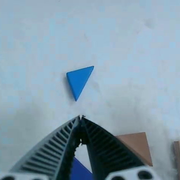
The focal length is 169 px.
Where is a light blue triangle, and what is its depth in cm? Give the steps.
Pixel: (79, 80)
Opposite edges: (66, 73), (85, 84)
Size in the image = sqrt((85 - 66)**2 + (84 - 73)**2) = 22 px
True size ~ 2.4 cm
Depth = focal length * true size / size in the image = 169 * 2.4 / 22 = 18.4 cm
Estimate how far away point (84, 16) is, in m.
0.224
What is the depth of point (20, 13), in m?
0.210
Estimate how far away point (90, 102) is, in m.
0.186
